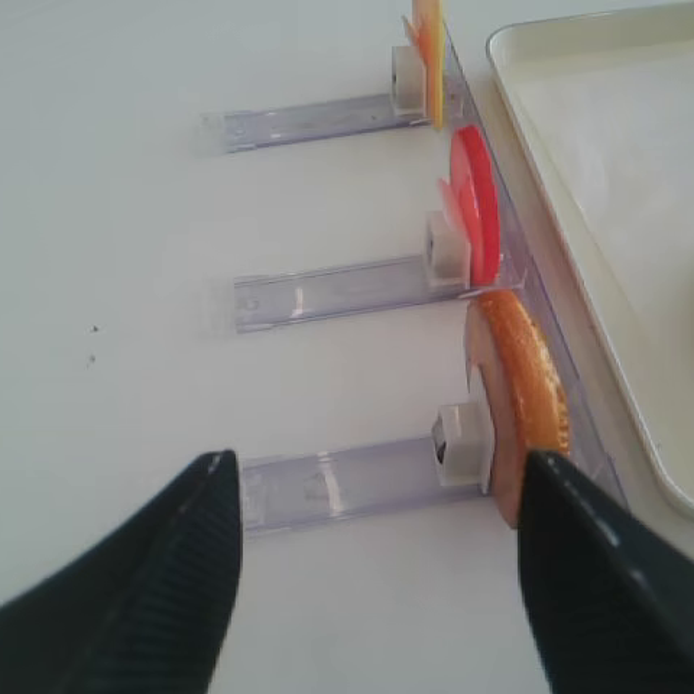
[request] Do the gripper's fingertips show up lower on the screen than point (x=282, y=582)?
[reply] No
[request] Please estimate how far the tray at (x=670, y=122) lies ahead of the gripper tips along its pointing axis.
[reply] Roughly 37.7 centimeters
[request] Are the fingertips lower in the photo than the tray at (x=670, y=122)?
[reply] Yes
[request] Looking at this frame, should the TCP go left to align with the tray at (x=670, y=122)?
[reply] No
